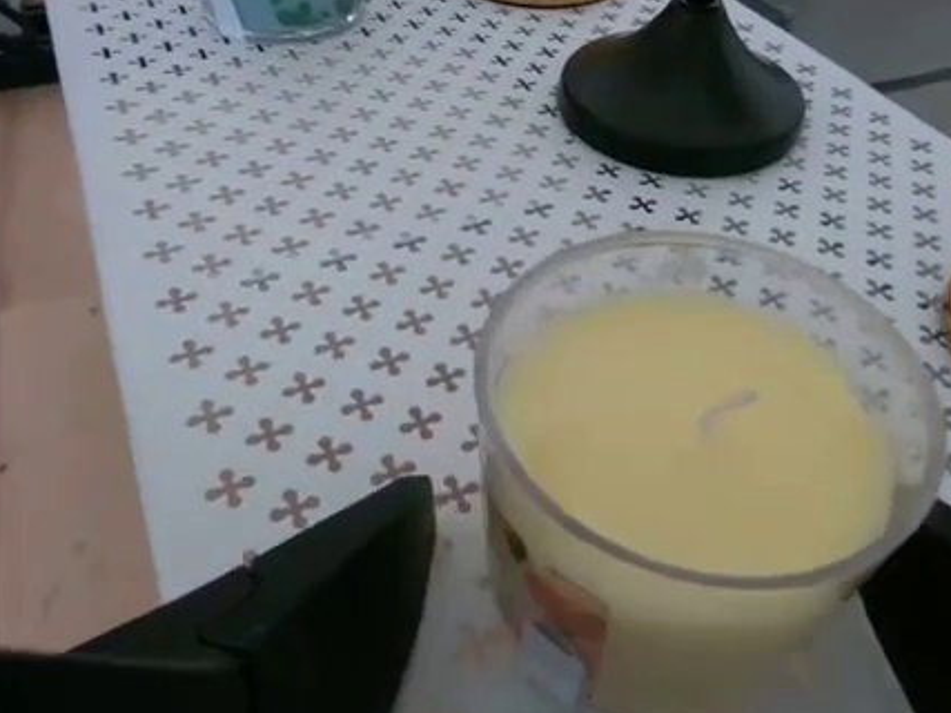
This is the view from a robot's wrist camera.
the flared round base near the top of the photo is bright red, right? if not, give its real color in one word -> black
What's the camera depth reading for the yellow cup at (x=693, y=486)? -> 3.0 inches.
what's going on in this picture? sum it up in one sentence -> a pale yellow candle in a clear glass sits between dark gripper fingers on a white patterned surface, with a black flared base and part of a teal container behind it.
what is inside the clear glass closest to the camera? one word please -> candle
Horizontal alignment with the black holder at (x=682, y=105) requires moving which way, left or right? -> Right.
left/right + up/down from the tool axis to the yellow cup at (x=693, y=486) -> 0.1 inches right and 0.7 inches up.
